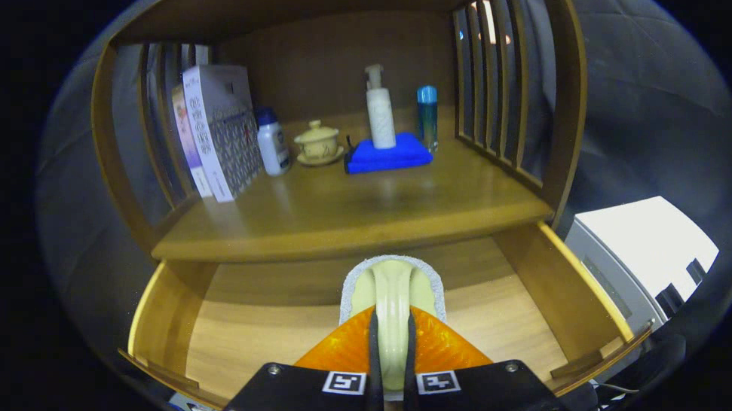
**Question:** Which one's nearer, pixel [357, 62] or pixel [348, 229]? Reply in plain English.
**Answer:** The closer one is pixel [348, 229].

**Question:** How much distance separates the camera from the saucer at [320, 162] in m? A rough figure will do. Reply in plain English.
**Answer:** Depth: 0.41 m.

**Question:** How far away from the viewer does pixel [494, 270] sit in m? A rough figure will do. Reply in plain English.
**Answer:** Somewhere near 0.29 m.

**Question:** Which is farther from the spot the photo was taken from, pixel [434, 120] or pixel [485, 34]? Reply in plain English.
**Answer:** The more distant is pixel [434, 120].

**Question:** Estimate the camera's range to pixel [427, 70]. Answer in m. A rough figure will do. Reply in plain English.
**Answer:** About 0.42 m from the camera.

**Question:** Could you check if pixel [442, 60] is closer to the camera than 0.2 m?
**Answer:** no

